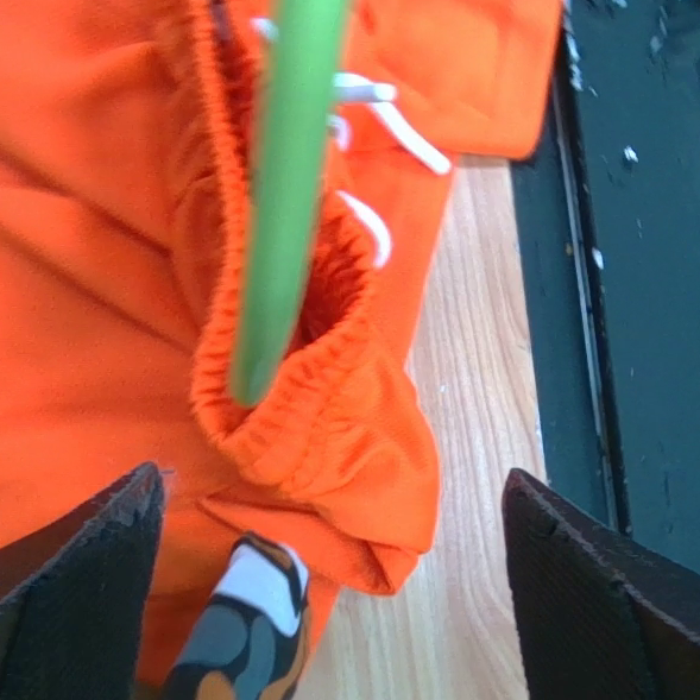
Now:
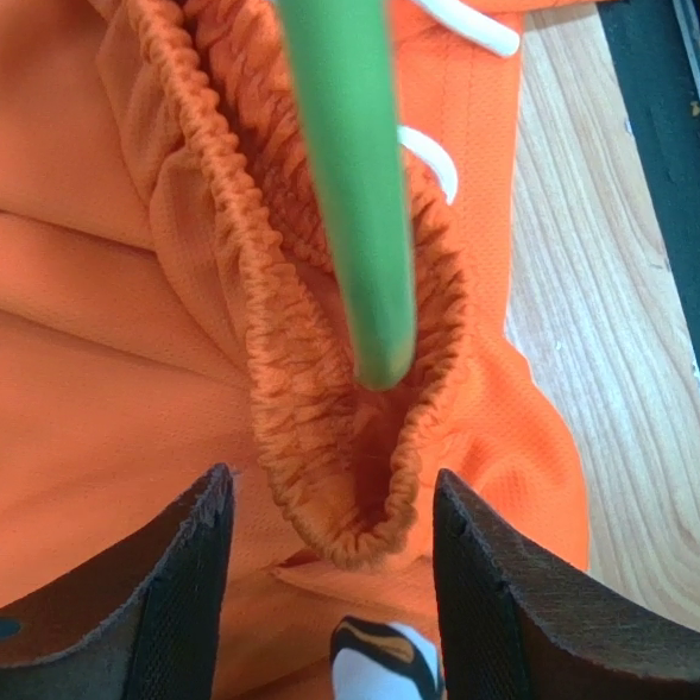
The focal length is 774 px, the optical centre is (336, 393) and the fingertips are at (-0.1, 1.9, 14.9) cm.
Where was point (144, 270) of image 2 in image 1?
[158, 261]
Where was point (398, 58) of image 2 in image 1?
[364, 161]
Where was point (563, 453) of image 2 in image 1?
[428, 453]
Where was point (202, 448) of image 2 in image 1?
[164, 402]
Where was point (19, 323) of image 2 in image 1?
[54, 276]
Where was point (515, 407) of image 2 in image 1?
[400, 414]
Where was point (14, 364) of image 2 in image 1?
[40, 306]
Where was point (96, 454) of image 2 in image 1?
[83, 388]
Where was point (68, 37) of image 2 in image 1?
[147, 90]
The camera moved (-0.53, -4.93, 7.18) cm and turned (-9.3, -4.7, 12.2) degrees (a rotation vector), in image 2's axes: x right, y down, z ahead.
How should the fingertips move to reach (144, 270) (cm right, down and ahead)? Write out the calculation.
Match in image 1: (158, 261)
Lens distortion: small
With the camera's turn undone = (158, 261) rotated by (9.3, 4.7, -12.2) degrees = (180, 167)
Shift in y = 167 - 270 = -103 px
Pixels from centre = 167 - 393 = -226 px
Depth = (focal length * move down - pixels from centre * move ahead) / shift = (774 * (-4.93) - (-226) * 7.18) / (-103) = (-3815.82 - (-1622.68)) / (-103) = -2193.14 / (-103) = 21.3 cm
Right of the camera = (x - centre x) * depth / focal length = (144 - 336) * 21.3 / 774 = -5.3 cm
Down from the camera = (y - centre y) * depth / focal length = (270 - 393) * 21.3 / 774 = -3.4 cm
Offset = (right, down, depth) - fingertips = (-5.3, -3.4, 21.3) - (-0.1, 1.9, 14.9) = (-5.2, -5.3, 6.4) cm
If I closed now, would that point be between the fingertips? no
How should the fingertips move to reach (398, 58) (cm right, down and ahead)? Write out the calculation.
Match in image 1: (364, 161)
Lens distortion: small
With the camera's turn undone = (364, 161) rotated by (9.3, 4.7, -12.2) degrees = (364, 8)
Shift in y = 8 - 58 = -50 px
Pixels from centre = 8 - 393 = -385 px
Depth = (focal length * move down - pixels from centre * move ahead) / shift = (774 * (-4.93) - (-385) * 7.18) / (-50) = (-3815.82 - (-2764.3)) / (-50) = -1051.52 / (-50) = 21.0 cm
Right of the camera = (x - centre x) * depth / focal length = (398 - 336) * 21.0 / 774 = 1.7 cm
Down from the camera = (y - centre y) * depth / focal length = (58 - 393) * 21.0 / 774 = -9.1 cm
Offset = (right, down, depth) - fingertips = (1.7, -9.1, 21.0) - (-0.1, 1.9, 14.9) = (1.8, -11.0, 6.1) cm
If I closed now, would that point be between the fingertips? no
